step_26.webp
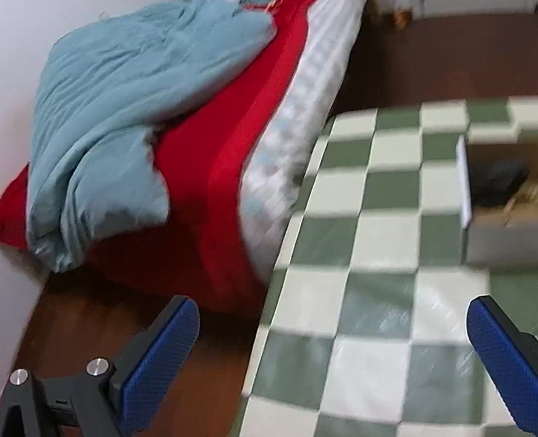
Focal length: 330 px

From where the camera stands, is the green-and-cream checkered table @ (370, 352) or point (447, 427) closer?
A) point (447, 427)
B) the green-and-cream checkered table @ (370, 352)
A) point (447, 427)

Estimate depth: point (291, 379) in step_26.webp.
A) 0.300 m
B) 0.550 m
A) 0.300 m

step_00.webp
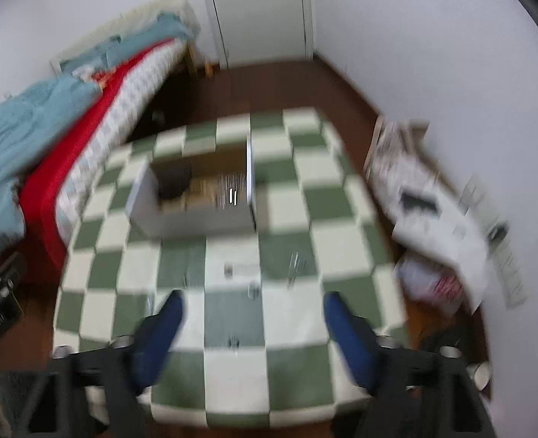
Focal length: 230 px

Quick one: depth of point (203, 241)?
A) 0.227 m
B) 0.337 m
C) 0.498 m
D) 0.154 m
B) 0.337 m

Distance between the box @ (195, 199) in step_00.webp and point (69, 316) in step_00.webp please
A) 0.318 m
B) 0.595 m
A) 0.318 m

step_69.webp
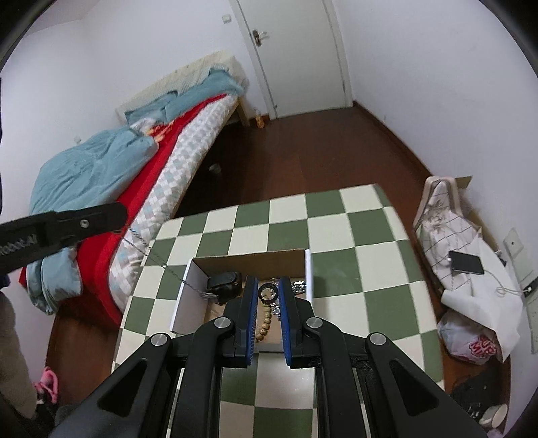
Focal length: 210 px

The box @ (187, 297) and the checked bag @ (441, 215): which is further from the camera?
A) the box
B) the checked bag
B) the checked bag

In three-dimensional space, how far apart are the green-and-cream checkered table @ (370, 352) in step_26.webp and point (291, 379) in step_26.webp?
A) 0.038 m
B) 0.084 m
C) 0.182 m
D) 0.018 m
B) 0.084 m

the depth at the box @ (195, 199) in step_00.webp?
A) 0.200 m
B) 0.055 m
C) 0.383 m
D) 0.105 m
C) 0.383 m

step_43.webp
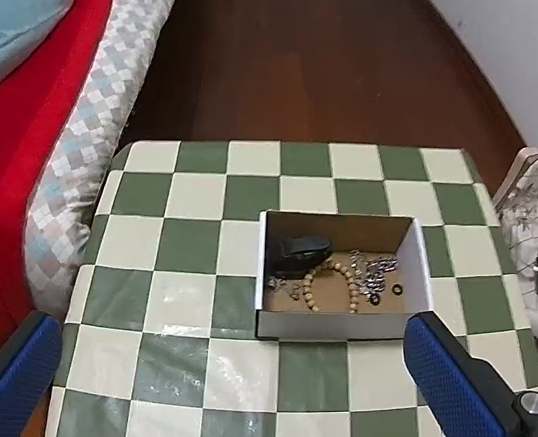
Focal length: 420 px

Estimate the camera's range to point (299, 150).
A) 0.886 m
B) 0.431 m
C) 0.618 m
C) 0.618 m

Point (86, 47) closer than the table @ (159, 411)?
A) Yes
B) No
B) No

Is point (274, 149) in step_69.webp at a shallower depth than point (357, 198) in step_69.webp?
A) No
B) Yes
A) No

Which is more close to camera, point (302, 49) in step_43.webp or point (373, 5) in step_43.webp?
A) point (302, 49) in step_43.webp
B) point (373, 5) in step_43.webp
A) point (302, 49) in step_43.webp

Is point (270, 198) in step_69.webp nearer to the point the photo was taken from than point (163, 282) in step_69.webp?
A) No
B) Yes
A) No

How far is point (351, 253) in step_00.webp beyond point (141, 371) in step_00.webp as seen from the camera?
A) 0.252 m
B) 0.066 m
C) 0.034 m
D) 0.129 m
A) 0.252 m

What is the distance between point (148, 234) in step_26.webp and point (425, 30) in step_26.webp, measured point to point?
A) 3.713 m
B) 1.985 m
B) 1.985 m

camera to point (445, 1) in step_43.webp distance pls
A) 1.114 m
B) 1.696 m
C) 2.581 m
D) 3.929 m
B) 1.696 m

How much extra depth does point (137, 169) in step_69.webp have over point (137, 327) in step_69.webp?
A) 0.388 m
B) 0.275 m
A) 0.388 m

